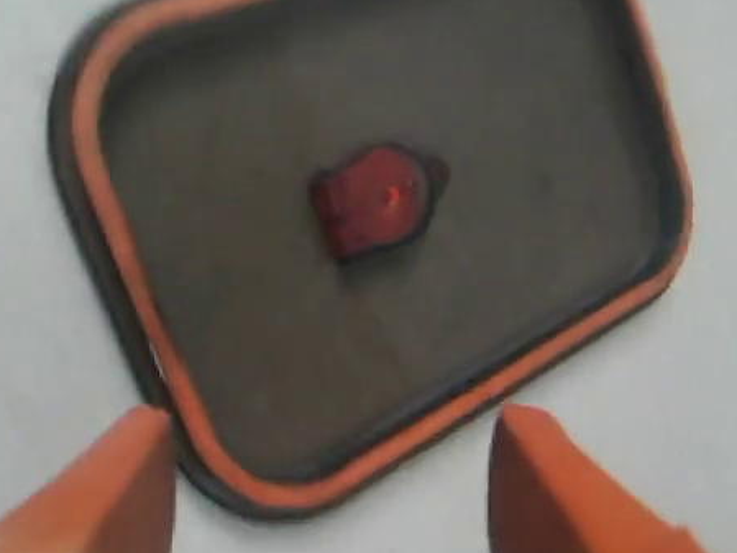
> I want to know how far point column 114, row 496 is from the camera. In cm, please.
8.9 centimetres
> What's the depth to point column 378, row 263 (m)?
0.267 metres
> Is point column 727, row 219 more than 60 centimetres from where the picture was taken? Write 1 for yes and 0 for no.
0
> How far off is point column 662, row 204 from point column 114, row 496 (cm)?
28.6 centimetres
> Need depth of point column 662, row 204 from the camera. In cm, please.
32.9 centimetres
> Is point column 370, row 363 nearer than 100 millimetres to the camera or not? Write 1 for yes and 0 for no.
0
